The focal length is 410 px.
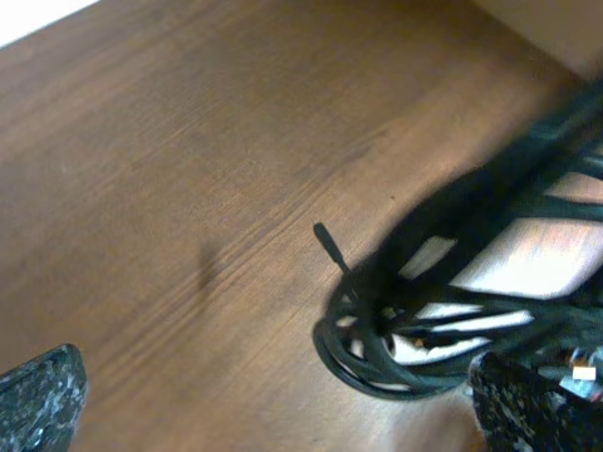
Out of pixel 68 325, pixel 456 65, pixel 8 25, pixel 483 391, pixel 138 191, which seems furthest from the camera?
pixel 456 65

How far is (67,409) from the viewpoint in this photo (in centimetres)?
9.0

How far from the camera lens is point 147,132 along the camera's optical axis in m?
0.48

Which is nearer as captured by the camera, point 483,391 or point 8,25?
point 483,391

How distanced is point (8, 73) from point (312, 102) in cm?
37.9

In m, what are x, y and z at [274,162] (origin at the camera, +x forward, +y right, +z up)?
(0.502, -0.034, 0.078)

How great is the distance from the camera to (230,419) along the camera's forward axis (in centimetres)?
37.1

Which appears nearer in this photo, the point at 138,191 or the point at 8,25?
the point at 138,191

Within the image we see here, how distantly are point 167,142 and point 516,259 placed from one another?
453 millimetres

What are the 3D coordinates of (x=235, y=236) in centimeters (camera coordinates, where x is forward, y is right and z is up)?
(45.0, -7.3, -1.2)

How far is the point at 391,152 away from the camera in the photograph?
1.795 feet

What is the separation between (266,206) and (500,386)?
39.8 cm

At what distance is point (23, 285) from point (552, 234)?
2.040 feet

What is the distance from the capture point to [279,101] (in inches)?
21.48

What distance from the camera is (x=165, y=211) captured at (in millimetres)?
445

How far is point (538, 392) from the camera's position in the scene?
7.7 centimetres

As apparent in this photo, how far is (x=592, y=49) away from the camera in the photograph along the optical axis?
2.181ft
